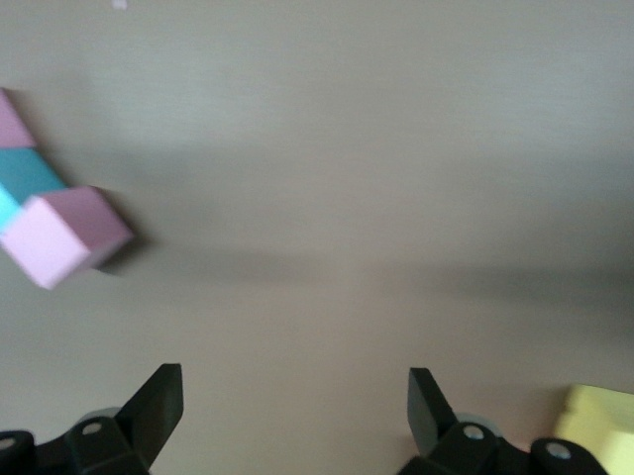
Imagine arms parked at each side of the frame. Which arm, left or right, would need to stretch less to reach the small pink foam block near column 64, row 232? left
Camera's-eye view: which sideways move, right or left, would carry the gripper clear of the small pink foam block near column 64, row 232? right
